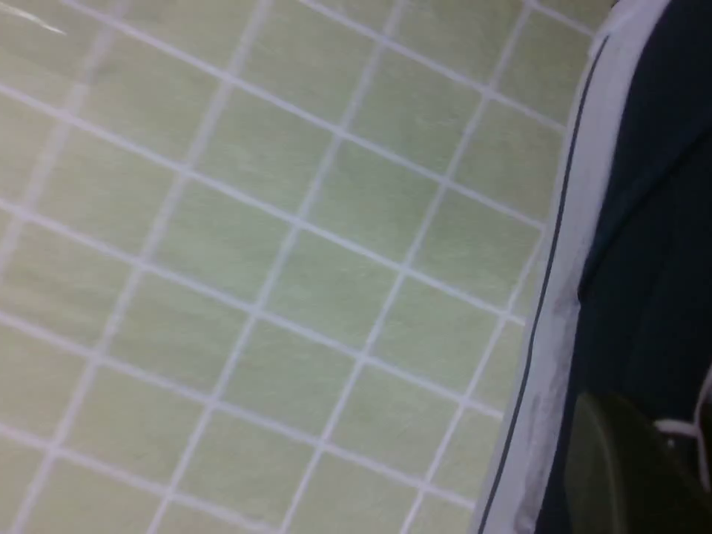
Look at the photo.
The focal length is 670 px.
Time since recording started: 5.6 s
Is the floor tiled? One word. Yes
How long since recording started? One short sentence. Recording started 5.6 s ago.
Can you tell how far the shoe at pixel (667, 223) is from the camera in centimetres? 12.8 centimeters or so.
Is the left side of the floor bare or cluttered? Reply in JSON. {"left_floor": "bare"}
farther from camera: the surface at (612, 427) or the surface at (36, 49)? The surface at (36, 49) is further away.
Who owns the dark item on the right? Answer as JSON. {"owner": null, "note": "can't tell from the photo"}
